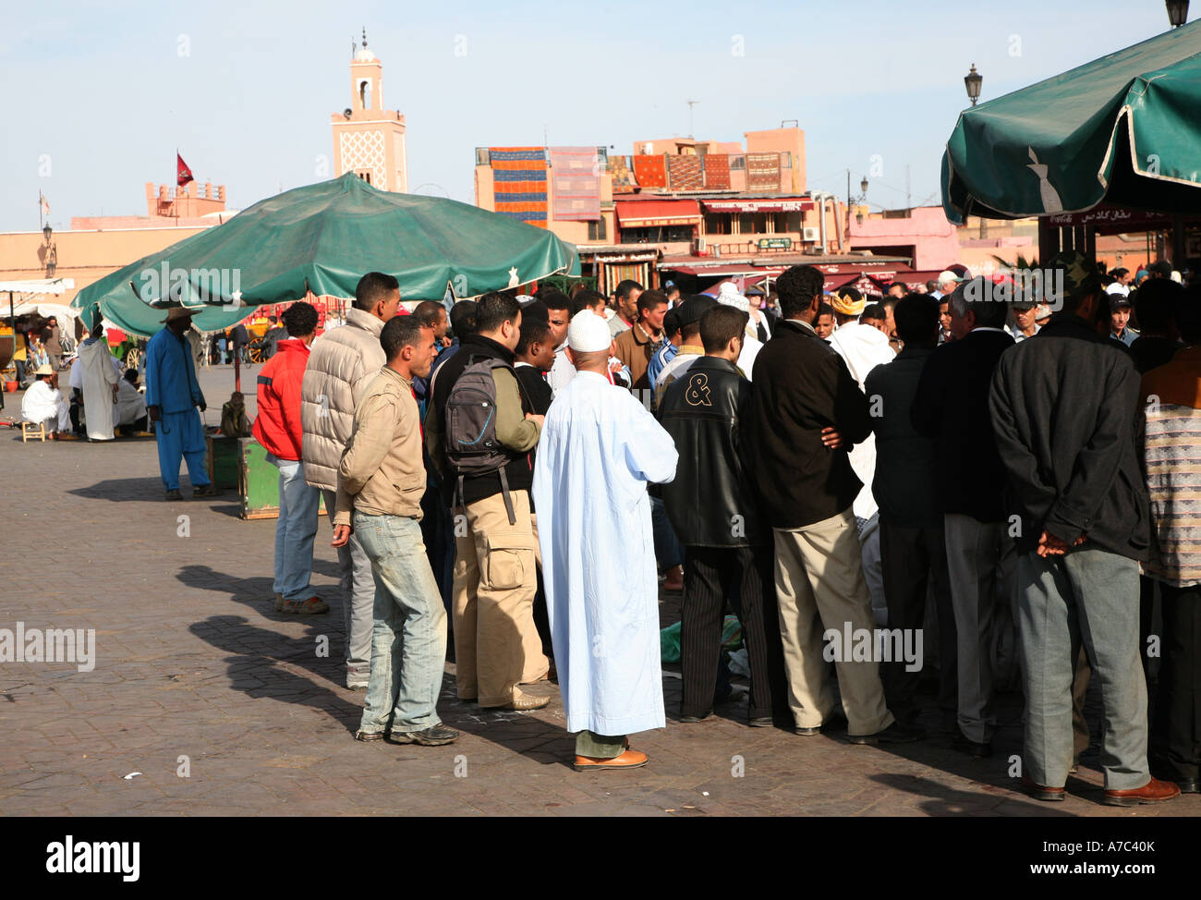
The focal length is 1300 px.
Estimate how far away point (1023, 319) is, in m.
8.281
